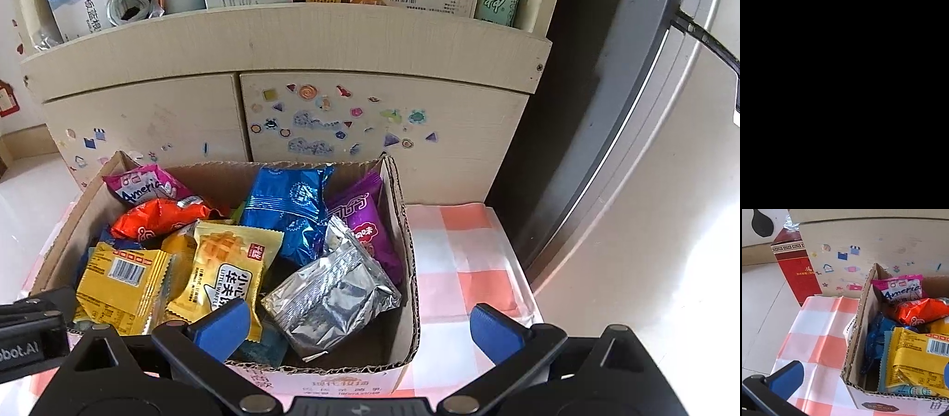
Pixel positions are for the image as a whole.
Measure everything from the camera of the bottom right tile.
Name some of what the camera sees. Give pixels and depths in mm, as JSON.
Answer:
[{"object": "orange packet", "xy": [923, 310], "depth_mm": 261}, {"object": "pink packet", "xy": [900, 290], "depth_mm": 296}, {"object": "orange-and-white checked cloth", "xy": [816, 326], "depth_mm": 373}, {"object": "barcode", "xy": [941, 348], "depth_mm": 193}, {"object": "open cardboard box", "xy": [858, 326], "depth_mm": 241}]

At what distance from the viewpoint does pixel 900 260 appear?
32.2cm

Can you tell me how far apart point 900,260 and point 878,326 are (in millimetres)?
121

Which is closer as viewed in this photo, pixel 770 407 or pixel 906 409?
pixel 770 407

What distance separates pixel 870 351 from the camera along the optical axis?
247 mm

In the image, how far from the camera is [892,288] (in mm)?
293

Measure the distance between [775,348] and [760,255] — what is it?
0.58m

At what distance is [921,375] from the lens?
0.18m

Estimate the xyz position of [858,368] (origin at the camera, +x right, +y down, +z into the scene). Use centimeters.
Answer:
(1.3, 6.0, 22.8)

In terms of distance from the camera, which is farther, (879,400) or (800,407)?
(800,407)

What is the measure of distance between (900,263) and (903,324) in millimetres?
115

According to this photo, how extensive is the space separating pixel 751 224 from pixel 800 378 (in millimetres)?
1015

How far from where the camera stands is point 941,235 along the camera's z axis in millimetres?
269

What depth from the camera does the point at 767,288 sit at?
37.17 inches

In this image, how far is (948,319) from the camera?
0.822 ft

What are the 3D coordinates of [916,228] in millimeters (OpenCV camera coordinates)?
(96, -118, 272)

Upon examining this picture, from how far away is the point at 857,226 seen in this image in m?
0.30

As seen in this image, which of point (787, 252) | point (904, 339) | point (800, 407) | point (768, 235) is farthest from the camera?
point (768, 235)
